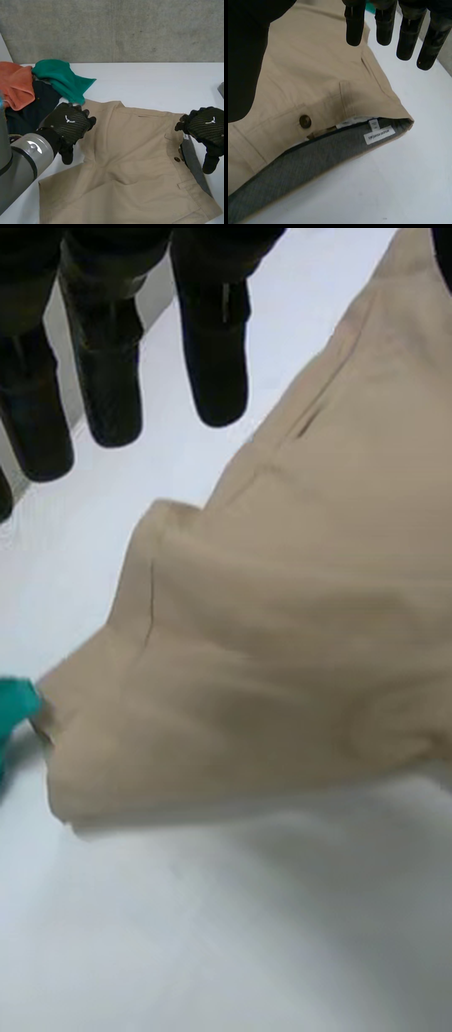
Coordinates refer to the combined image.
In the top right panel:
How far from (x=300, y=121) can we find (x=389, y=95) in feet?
0.634

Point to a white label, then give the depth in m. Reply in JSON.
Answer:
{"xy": [379, 134], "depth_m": 0.313}

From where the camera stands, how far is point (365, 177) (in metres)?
0.257

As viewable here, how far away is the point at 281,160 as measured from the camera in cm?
21.2

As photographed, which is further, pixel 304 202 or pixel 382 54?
pixel 382 54

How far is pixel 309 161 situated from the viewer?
0.742 ft

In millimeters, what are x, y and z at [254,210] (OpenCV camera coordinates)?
(-81, 94, 177)

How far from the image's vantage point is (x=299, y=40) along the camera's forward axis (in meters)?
0.325

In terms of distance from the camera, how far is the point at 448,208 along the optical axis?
298mm

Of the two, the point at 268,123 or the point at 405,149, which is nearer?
the point at 268,123

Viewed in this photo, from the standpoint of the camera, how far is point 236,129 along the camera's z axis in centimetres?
19.2

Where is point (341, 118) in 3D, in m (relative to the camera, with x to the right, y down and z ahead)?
(0.003, 0.010, 0.281)

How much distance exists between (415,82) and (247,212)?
449 mm

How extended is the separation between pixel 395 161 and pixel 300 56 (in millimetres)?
232

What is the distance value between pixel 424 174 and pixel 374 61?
0.249 m

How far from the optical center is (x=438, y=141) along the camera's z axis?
38.7cm

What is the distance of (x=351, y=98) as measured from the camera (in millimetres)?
303

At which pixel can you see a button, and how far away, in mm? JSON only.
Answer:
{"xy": [305, 121], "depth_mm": 242}

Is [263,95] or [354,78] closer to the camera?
[263,95]
